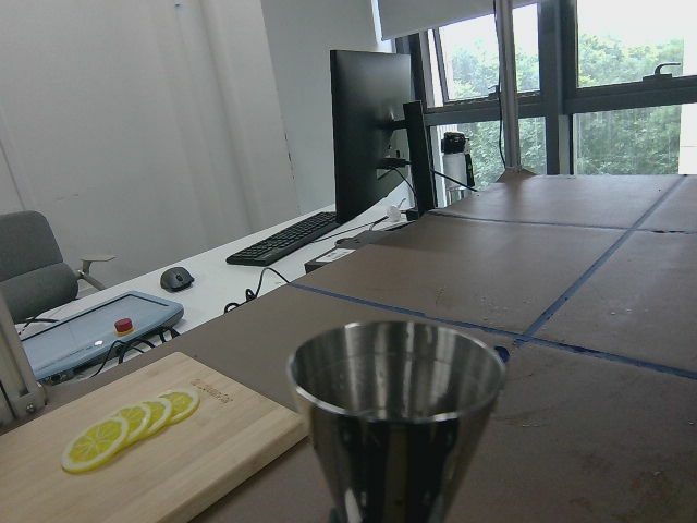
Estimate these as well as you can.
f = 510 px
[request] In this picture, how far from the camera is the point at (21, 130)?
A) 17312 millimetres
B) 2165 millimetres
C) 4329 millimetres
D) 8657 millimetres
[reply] B
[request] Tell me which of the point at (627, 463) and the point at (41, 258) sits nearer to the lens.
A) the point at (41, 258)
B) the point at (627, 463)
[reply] B
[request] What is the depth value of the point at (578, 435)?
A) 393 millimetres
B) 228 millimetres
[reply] A
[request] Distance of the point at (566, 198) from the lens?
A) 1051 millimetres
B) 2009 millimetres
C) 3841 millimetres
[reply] A
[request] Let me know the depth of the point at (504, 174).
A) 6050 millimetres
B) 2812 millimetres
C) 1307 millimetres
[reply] C
